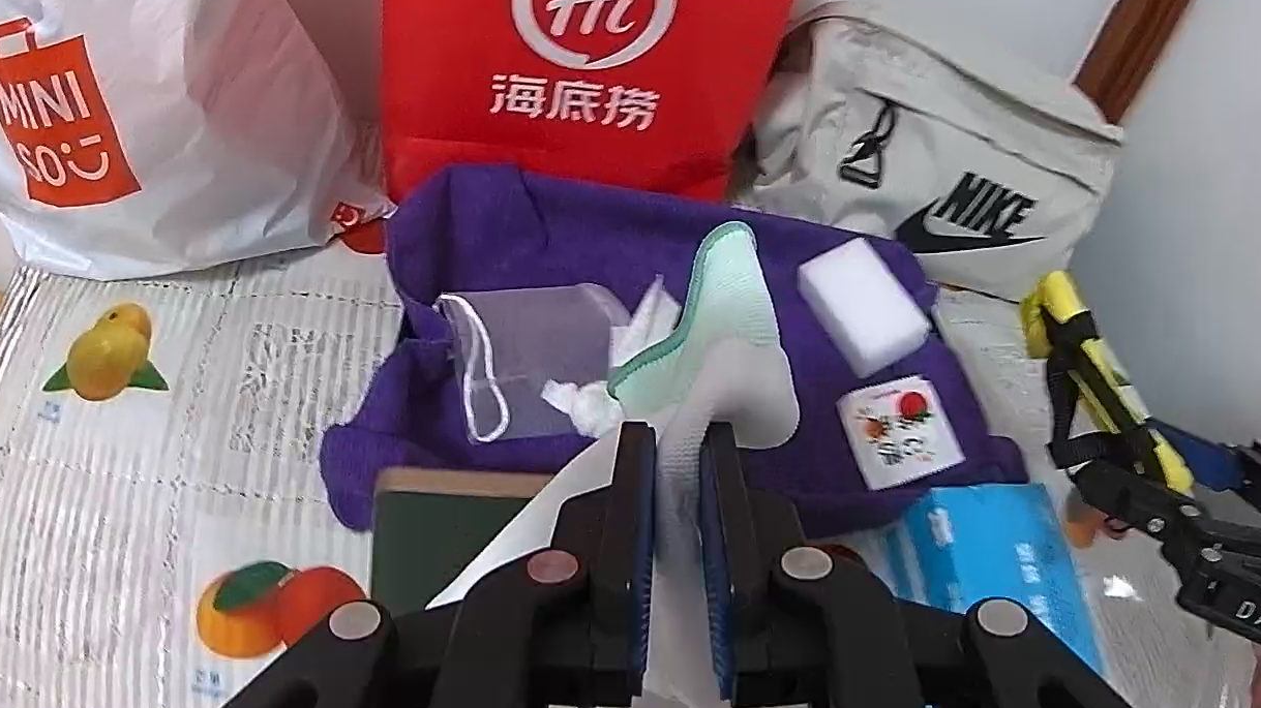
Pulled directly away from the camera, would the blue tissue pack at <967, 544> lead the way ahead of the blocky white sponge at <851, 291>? No
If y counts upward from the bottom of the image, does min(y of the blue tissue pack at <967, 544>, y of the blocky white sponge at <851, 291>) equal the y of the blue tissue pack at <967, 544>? Yes
